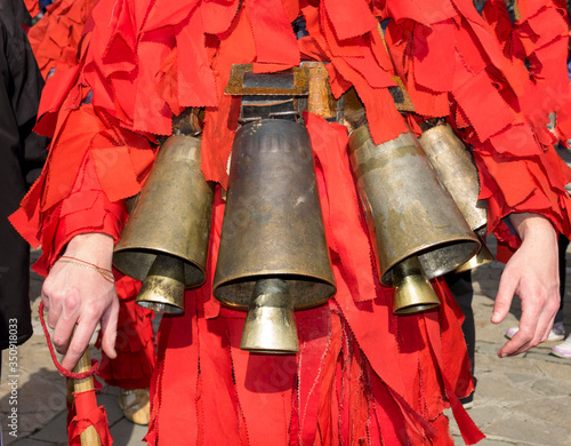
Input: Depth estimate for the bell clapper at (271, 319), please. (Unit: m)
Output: It's about 1.139 m away.
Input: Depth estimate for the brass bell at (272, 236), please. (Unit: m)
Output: It's about 1.130 m away.
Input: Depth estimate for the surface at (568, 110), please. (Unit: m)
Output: It's about 1.409 m away.
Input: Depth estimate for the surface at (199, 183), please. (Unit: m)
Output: It's about 1.246 m away.
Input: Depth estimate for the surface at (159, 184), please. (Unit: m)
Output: It's about 1.233 m away.
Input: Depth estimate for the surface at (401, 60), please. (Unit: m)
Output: It's about 1.344 m away.
